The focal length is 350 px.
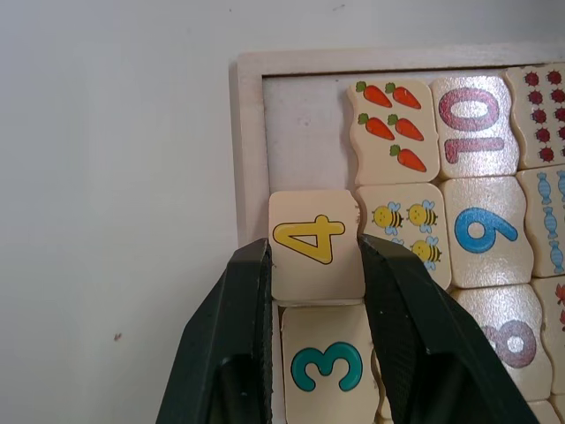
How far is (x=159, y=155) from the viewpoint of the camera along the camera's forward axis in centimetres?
11.5

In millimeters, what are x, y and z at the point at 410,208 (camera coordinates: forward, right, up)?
(111, 41, 1)

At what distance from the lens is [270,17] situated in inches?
4.82

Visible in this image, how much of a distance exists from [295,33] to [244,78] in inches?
1.01

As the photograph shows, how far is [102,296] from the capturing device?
0.109 metres

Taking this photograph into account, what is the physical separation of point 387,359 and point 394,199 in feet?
0.169

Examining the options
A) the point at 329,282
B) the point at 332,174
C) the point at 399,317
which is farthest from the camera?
the point at 332,174

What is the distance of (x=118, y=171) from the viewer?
0.113 meters

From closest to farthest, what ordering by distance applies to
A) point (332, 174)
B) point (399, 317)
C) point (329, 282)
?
point (399, 317)
point (329, 282)
point (332, 174)

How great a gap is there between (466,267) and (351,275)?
0.140ft

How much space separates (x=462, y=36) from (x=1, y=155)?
0.164 metres

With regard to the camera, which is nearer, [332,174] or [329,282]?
[329,282]

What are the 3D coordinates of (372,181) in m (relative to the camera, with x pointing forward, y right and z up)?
(0.112, 0.029, 0.010)

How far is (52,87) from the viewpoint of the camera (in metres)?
0.115

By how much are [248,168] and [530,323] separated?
103 millimetres

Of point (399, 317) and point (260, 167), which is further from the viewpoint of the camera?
point (260, 167)

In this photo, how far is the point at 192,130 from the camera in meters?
0.116

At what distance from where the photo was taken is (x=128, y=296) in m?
0.109

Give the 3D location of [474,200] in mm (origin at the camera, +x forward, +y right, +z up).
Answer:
(113, 63, 4)

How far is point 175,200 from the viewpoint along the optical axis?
113 mm

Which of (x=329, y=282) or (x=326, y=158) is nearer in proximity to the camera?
(x=329, y=282)

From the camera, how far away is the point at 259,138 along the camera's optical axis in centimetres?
11.5
